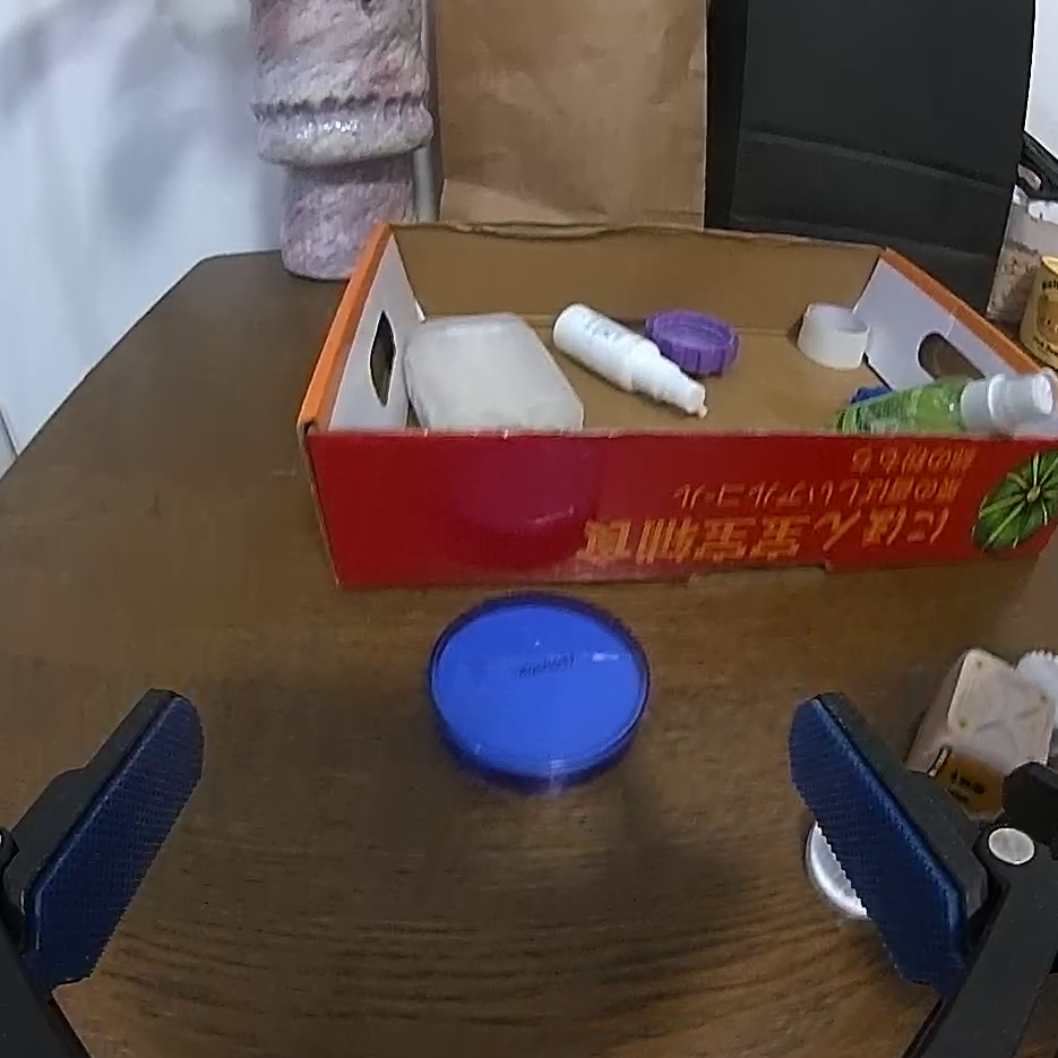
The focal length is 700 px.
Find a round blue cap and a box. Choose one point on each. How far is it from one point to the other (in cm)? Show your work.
Round blue cap: pixel (539, 685), depth ≈ 19.9 cm
Box: pixel (645, 496), depth ≈ 22.2 cm
Gap in the image plane ≈ 6.6 cm
Depth gap = 22.2 - 19.9 = 2.3 cm
Straight-line distance = sqrt(gap in the image plane^2 + depth gap^2) = sqrt(6.6^2 + 2.3^2) = 7.0 cm
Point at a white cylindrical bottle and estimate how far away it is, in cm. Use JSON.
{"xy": [613, 353], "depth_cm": 35.2}
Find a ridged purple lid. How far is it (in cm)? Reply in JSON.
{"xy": [689, 337], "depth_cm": 36.9}
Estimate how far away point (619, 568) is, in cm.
24.6
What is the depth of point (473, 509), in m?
0.224
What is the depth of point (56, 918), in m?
0.055
